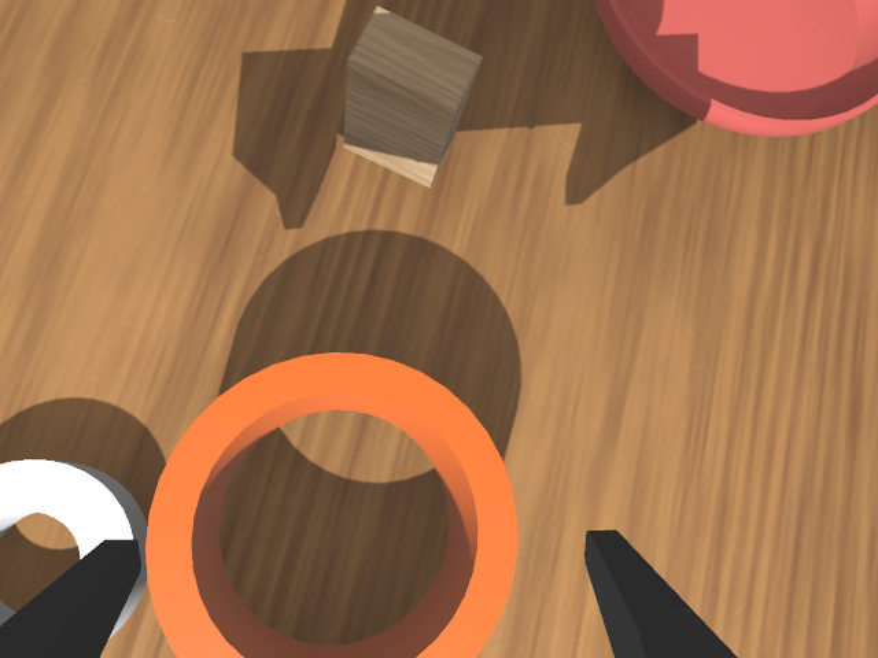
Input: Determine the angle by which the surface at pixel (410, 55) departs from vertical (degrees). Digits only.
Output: 90
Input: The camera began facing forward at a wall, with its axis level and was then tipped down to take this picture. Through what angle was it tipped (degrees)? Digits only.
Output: 74
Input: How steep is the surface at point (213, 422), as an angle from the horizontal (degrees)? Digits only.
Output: 0
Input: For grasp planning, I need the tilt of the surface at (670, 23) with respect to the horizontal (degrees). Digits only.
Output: 0
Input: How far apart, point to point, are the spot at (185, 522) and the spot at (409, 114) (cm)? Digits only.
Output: 13.8
